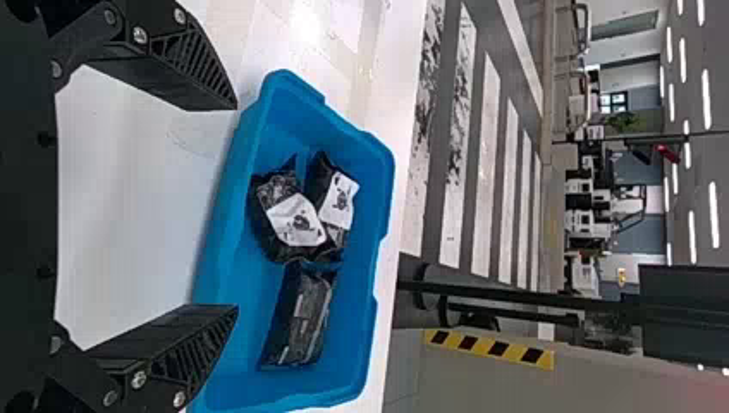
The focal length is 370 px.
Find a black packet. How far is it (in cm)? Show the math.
Pixel: (294, 341)
Edge pixels: (287, 367), (315, 268)
Size in pixels = √((315 - 287)² + (367 - 268)²) = 103 px
Physical size ≈ 11.7 cm
Distance from the camera = focal length × physical size / size in pixels = 370 × 11.7 / 103 = 42.0 cm
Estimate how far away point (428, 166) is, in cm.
262.0
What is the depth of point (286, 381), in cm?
40.6
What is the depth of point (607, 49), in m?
9.097
